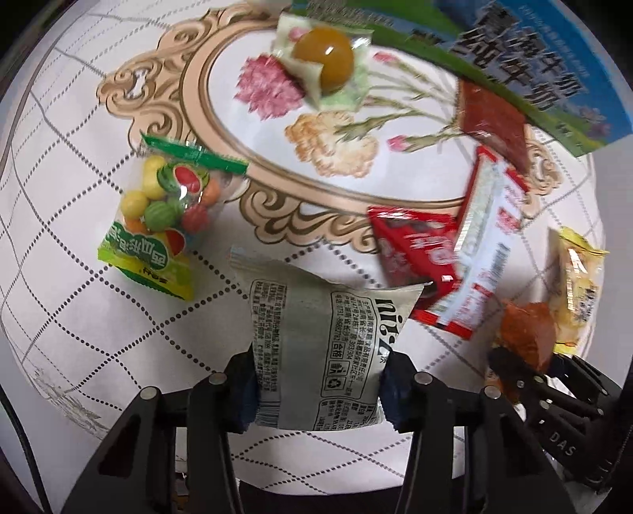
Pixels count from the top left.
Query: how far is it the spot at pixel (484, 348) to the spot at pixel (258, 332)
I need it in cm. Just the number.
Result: 17.2
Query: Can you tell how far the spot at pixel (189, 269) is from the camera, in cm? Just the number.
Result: 12.8
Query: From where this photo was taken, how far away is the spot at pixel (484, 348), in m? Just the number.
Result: 0.152
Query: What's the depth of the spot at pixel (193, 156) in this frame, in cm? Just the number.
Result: 11.4
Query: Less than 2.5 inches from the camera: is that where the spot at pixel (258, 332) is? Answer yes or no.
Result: No
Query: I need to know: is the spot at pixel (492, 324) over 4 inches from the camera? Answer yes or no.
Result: Yes
